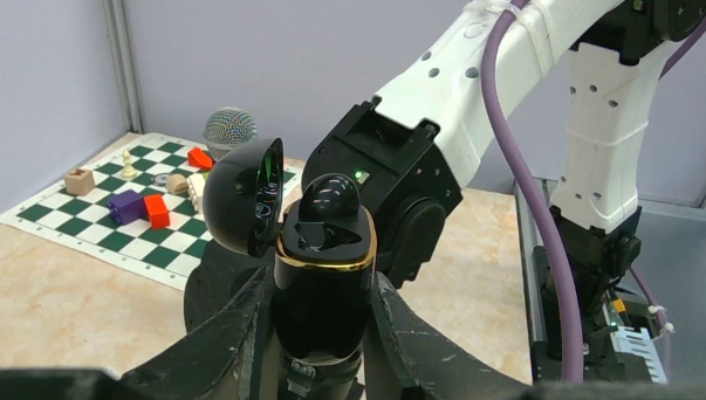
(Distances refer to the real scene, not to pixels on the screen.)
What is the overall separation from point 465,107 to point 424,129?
2.7 centimetres

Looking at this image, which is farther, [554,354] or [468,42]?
[554,354]

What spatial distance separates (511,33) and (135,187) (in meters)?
0.646

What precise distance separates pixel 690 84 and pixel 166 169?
807 mm

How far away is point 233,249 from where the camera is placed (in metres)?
0.105

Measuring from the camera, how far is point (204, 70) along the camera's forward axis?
2.962 feet

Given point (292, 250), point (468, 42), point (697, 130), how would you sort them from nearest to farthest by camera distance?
1. point (292, 250)
2. point (468, 42)
3. point (697, 130)

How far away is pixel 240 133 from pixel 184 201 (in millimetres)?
324

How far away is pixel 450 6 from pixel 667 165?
42.7cm

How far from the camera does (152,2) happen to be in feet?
2.821

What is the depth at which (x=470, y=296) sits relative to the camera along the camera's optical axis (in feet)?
2.046

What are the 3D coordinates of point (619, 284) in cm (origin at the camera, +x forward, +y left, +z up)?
(66.5, -34.1, -10.9)

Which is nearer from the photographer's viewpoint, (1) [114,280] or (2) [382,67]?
(1) [114,280]

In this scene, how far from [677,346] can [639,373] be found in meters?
0.079

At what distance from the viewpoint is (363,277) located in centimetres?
10.8

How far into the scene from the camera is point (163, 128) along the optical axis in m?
0.982

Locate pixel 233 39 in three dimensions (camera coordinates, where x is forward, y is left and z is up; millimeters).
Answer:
(864, 206, 275)

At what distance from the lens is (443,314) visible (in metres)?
0.593

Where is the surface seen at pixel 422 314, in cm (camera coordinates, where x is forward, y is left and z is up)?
(59.0, -7.9, -13.3)

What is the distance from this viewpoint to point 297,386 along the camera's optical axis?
12.37 inches

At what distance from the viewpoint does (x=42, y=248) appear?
629 mm

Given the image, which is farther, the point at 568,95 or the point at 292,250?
the point at 568,95

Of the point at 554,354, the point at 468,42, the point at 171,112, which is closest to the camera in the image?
the point at 468,42
